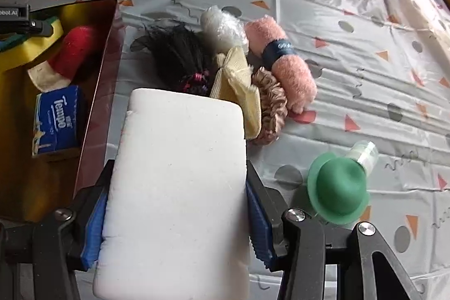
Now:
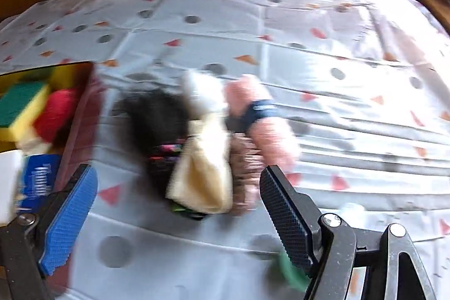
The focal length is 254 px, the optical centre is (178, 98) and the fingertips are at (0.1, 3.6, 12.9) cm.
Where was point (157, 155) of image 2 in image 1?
[186, 84]
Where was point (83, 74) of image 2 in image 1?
[105, 10]
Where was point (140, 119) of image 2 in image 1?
[163, 53]
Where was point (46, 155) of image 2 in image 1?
[64, 89]
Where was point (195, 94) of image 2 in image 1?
[218, 30]
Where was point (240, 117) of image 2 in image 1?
[259, 54]
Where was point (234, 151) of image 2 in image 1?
[258, 84]
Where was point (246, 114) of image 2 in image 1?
[264, 52]
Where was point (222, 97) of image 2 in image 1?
[244, 34]
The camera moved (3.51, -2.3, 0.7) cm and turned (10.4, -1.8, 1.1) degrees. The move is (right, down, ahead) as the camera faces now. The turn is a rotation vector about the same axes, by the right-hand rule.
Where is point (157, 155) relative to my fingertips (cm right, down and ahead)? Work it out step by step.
In image 1: (186, 84)
Lens distortion: small
Without the rotation = (186, 84) rotated by (-10.4, 1.8, -1.1) degrees = (194, 130)
Parallax in x = 194 − 157 = 37 px
Pixels from centre = 194 − 178 = 16 px
Depth = (focal length × move right − pixels from centre × move ahead) / parallax = (254 × 3.51 − 16 × 0.7) / 37 = (891.54 − 11.2) / 37 = 880.34 / 37 = 23.8 cm
Right of the camera = (x − centre x) × depth / focal length = (157 − 178) × 23.8 / 254 = -2.0 cm
Down from the camera = (y − centre y) × depth / focal length = (155 − 98) × 23.8 / 254 = 5.3 cm
From the fingertips = (right, down, depth) − fingertips = (-2.0, 5.3, 23.8) − (0.1, 3.6, 12.9) = (-2.1, 1.7, 10.9) cm
Between the fingers? no
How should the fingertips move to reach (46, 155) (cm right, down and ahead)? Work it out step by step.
In image 1: (64, 89)
Lens distortion: too large to triangulate
Depth ≈ 23.8 cm
Right of the camera ≈ -13.9 cm
Down from the camera ≈ 6.0 cm
From the fingertips = (right, down, depth) − fingertips = (-13.9, 6.0, 23.8) − (0.1, 3.6, 12.9) = (-14.0, 2.4, 10.9) cm
Between the fingers? no
